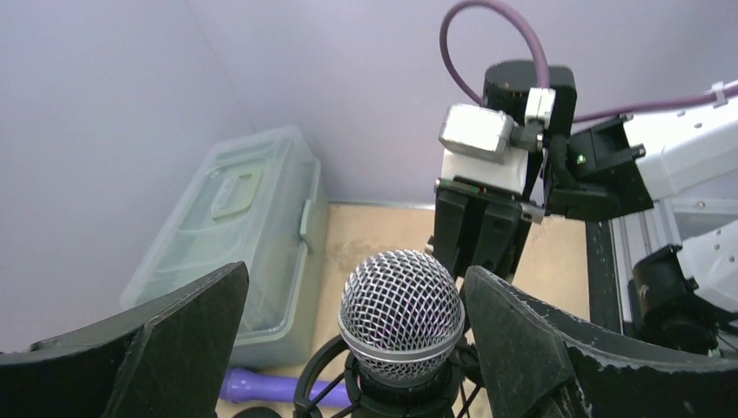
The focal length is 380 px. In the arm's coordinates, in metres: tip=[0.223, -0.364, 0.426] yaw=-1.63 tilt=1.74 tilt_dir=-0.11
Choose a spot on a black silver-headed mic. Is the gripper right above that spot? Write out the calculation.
Black silver-headed mic: pixel (400, 311)
Spot straight below the gripper: (358, 279)
Gap right in the picture ≈ 0.016 m
Gap up in the picture ≈ -0.016 m
Picture right, in the arm's axes = (cos(yaw), sin(yaw)) = (cos(-1.63), sin(-1.63)) = (-0.059, -0.998)
Picture up, in the arm's axes = (-sin(yaw), cos(yaw)) = (0.998, -0.059)
Move = gap right × picture right + gap up × picture up = 0.016 × (-0.059, -0.998) + (-0.016) × (0.998, -0.059) = (-0.017, -0.015) m
Goal = tip + move = (0.223, -0.364) + (-0.017, -0.015) = (0.206, -0.379) m
Distance to move = √((-0.017)² + (-0.015)²) = 0.023 m
Lined up (within 0.02 m)? 0.023 ≥ 0.02, so no
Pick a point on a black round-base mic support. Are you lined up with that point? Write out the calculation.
Black round-base mic support: pixel (392, 400)
Spot straight below the gripper: (358, 279)
Gap right in the picture ≈ 0.003 m
Gap up in the picture ≈ -0.027 m
Picture right, in the arm's axes = (cos(yaw), sin(yaw)) = (cos(-1.63), sin(-1.63)) = (-0.059, -0.998)
Picture up, in the arm's axes = (-sin(yaw), cos(yaw)) = (0.998, -0.059)
Move = gap right × picture right + gap up × picture up = 0.003 × (-0.059, -0.998) + (-0.027) × (0.998, -0.059) = (-0.027, -0.001) m
Goal = tip + move = (0.223, -0.364) + (-0.027, -0.001) = (0.196, -0.365) m
Distance to move = √((-0.027)² + (-0.001)²) = 0.027 m
Lined up (within 0.02 m)? 0.027 ≥ 0.02, so no
